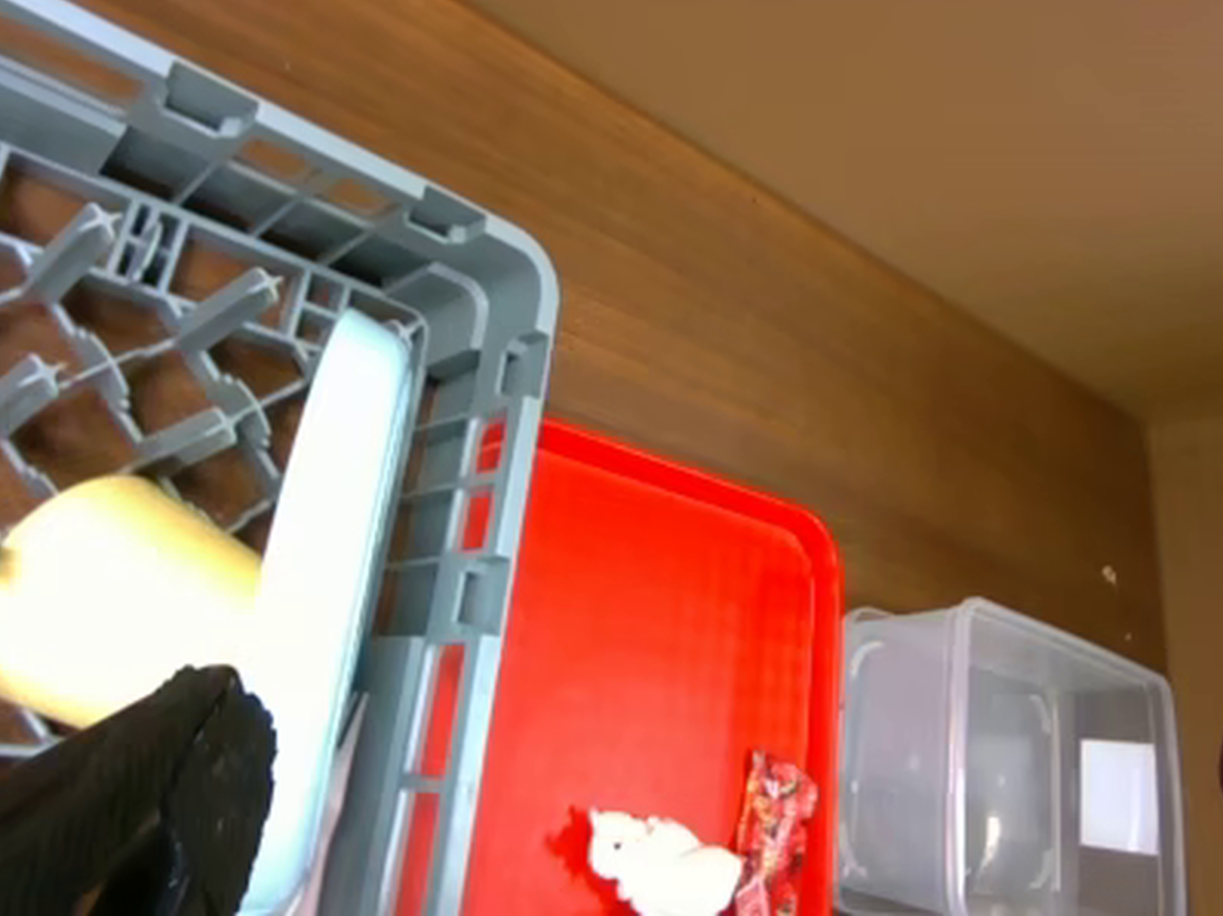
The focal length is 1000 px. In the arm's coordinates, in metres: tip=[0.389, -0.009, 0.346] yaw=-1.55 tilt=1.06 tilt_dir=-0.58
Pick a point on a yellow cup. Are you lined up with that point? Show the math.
Yellow cup: at (115, 591)
Going straight down, the gripper lands at: (21, 713)
Gap right in the picture ~ 0.011 m
Gap up in the picture ~ 0.035 m
Picture right, in the arm's axes = (cos(yaw), sin(yaw)) = (cos(-1.55), sin(-1.55)) = (0.021, -1.000)
Picture up, in the arm's axes = (-sin(yaw), cos(yaw)) = (1.000, 0.021)
Move = gap right * picture right + gap up * picture up = 0.011 * (0.021, -1.000) + 0.035 * (1.000, 0.021) = (0.035, -0.010) m
New position = tip + move = (0.389, -0.009) + (0.035, -0.010) = (0.424, -0.019) m
Length of the move = sqrt(0.035**2 + (-0.010)**2) = 0.036 m
Lined up (within 0.02 m)? 0.036 >= 0.02, so no
